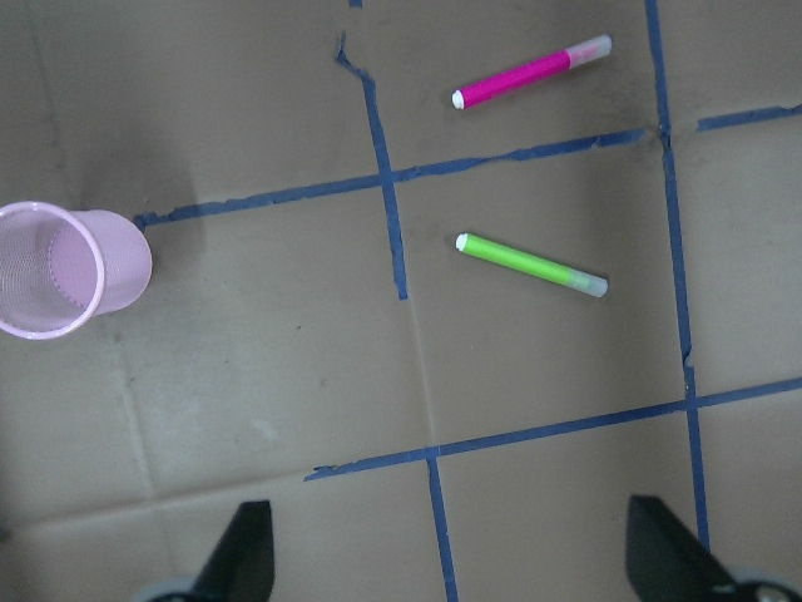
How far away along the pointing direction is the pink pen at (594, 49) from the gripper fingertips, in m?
0.337

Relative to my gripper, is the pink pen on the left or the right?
right

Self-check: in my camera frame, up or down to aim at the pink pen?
up

